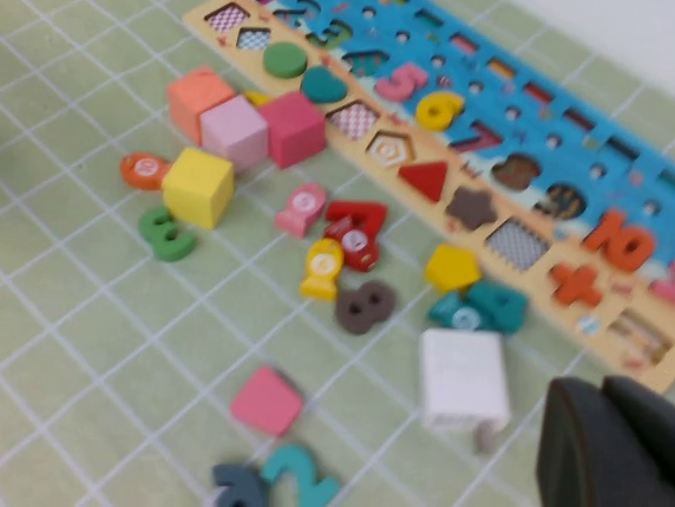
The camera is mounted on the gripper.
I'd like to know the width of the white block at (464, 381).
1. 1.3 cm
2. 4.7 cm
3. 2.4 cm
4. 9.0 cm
2
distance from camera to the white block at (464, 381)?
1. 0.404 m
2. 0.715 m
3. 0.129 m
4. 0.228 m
1
